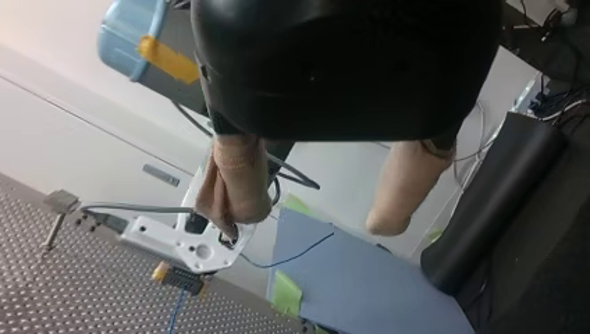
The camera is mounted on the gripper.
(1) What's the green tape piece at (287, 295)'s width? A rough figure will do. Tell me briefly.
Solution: 3 inches, roughly.
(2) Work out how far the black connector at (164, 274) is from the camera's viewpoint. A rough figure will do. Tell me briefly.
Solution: Its depth is about 20 inches.
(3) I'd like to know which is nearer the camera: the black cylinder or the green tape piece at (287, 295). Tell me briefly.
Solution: The closer one is the green tape piece.
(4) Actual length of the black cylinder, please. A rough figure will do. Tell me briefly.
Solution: About 24 inches.
